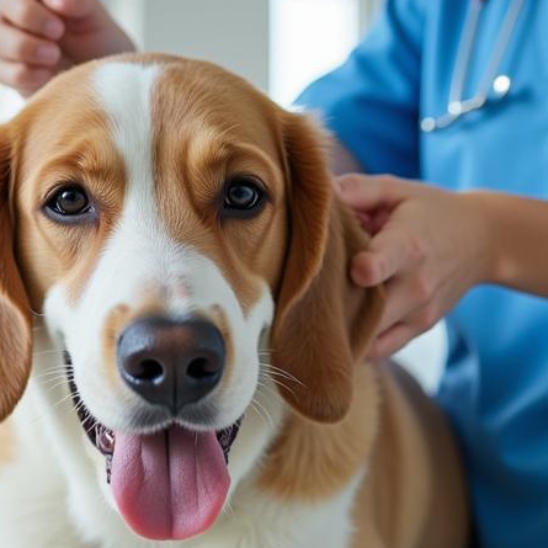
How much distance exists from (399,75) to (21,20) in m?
0.51

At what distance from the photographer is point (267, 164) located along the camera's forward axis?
1.06 meters

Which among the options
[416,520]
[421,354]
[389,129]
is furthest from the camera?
[421,354]

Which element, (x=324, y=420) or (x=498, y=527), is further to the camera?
(x=498, y=527)

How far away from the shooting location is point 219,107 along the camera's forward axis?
41.8 inches

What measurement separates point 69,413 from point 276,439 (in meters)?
0.17

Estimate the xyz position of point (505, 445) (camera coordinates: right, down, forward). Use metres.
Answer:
(0.24, 0.18, 1.32)

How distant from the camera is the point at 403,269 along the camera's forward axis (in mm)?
1043

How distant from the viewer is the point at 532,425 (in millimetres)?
1296

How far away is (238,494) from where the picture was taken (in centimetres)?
100

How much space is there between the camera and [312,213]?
108 cm

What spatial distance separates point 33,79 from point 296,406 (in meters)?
0.50

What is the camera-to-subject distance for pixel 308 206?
109 cm

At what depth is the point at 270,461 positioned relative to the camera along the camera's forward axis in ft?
3.35

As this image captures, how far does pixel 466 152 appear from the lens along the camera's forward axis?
1.41m

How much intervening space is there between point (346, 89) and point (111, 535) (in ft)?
2.40

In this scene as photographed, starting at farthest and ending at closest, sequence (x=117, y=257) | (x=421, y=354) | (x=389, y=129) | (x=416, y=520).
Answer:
(x=421, y=354), (x=389, y=129), (x=416, y=520), (x=117, y=257)

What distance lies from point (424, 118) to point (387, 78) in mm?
82

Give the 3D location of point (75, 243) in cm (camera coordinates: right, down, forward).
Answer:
(-16, -3, 102)

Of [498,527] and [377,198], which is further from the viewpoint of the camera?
[498,527]

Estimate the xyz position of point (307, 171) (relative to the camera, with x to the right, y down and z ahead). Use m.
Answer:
(0.03, -0.09, 1.11)

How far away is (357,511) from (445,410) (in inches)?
15.2

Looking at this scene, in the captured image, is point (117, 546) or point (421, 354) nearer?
point (117, 546)
